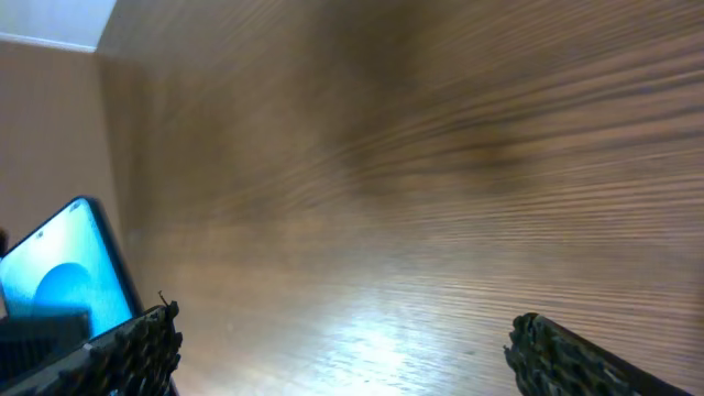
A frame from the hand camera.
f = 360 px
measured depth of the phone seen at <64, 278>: 0.189 m.
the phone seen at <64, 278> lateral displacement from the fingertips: 0.152 m left.
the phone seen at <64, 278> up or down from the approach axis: Down.
